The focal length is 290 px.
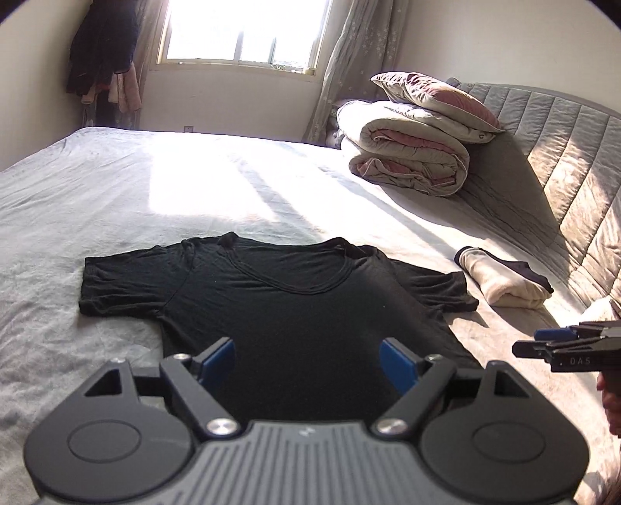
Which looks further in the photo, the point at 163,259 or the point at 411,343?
the point at 163,259

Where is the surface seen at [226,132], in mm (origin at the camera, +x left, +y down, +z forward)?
(694, -1217, 2233)

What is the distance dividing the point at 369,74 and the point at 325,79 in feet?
1.380

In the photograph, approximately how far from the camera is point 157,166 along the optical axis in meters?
0.773

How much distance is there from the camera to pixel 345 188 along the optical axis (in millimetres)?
879

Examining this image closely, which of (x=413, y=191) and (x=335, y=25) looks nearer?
(x=413, y=191)

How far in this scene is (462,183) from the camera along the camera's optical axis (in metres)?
1.027

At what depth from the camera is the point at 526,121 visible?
32.36 inches

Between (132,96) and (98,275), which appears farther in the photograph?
(132,96)

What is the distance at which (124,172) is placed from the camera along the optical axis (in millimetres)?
687

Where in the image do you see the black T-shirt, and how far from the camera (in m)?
[310, 310], 0.371 m

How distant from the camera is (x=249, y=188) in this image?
0.715 meters

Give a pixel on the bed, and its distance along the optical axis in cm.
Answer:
[116,186], 59.2 cm

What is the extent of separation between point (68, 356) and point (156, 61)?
2638mm

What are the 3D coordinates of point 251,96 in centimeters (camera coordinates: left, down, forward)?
(46.4, -149.9, 210.8)

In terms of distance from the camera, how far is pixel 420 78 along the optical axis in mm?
998

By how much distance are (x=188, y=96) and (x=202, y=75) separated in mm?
222

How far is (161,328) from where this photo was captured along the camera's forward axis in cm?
29.1

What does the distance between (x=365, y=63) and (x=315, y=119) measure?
0.697m
